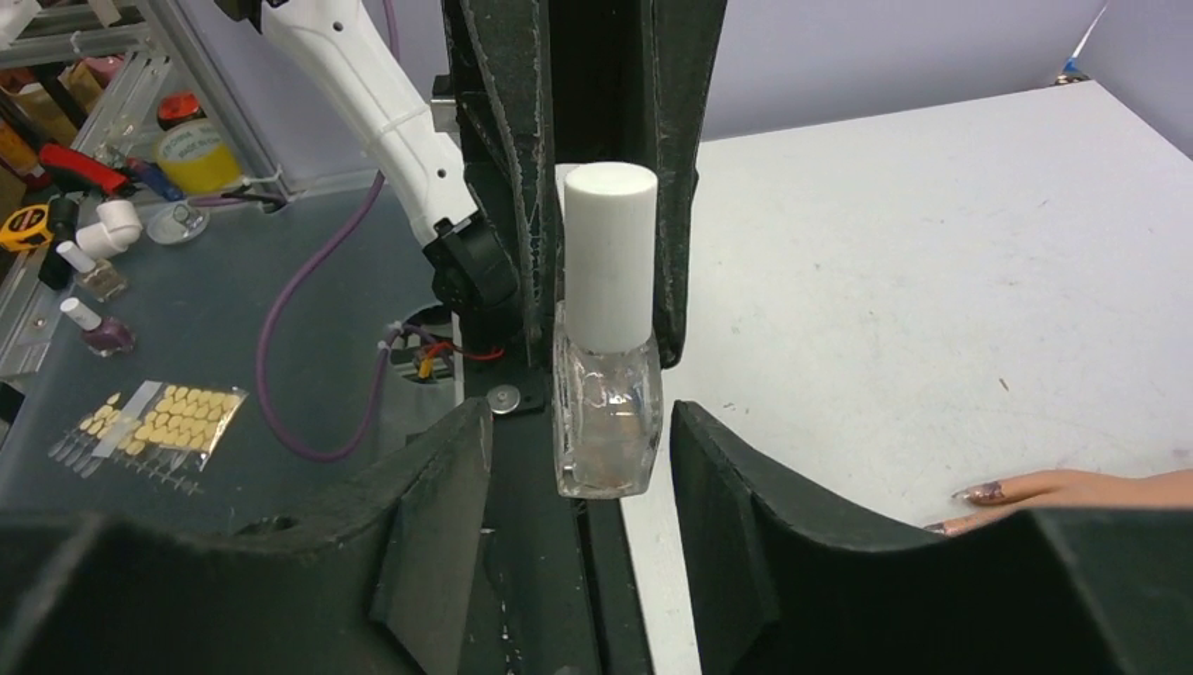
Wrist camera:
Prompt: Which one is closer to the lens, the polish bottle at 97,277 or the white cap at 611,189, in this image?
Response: white cap

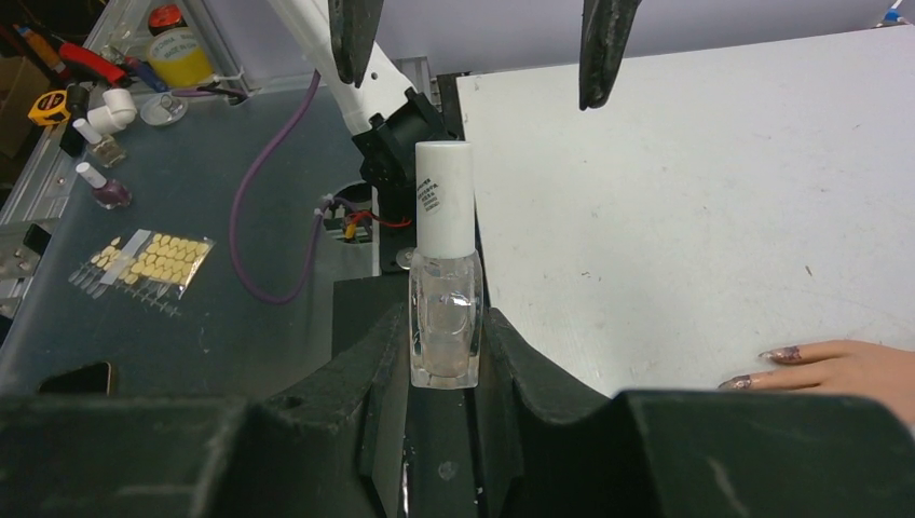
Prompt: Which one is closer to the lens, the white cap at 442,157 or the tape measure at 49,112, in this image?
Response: white cap

